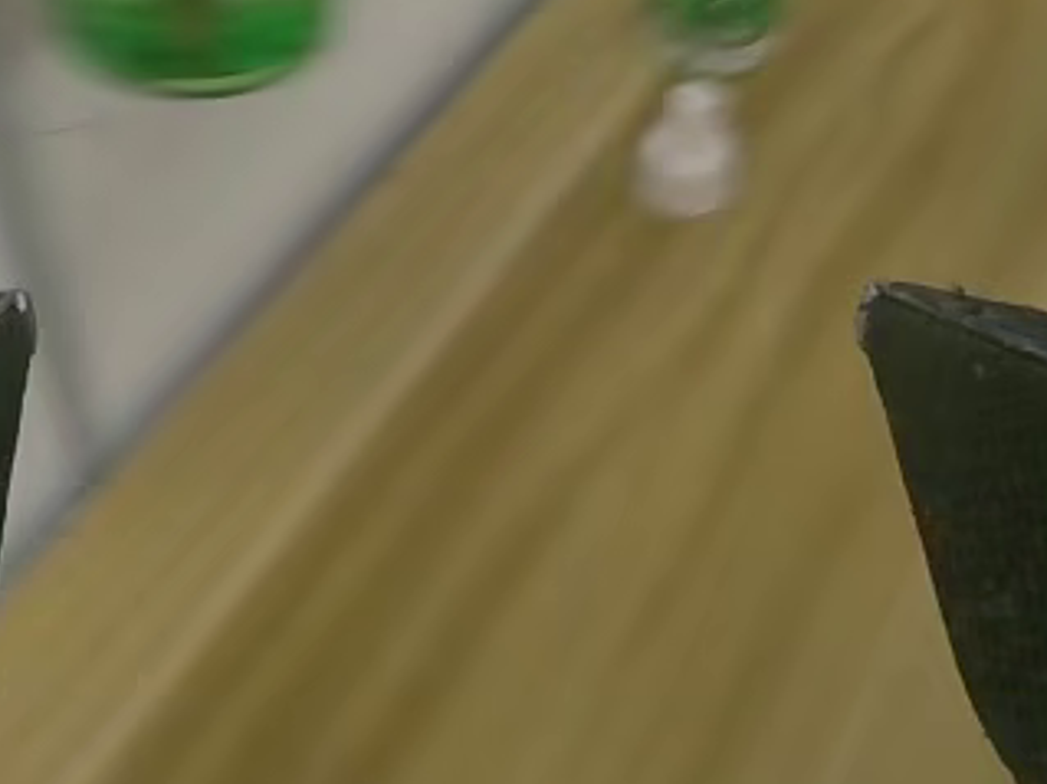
### If this photo were printed as a transparency, would the small white cap at (687, 155) appear on the right or left when viewed face-up?
A) left
B) right
B) right

### Would turning the camera left reduce the error in centring the small white cap at (687, 155)?
A) yes
B) no
B) no

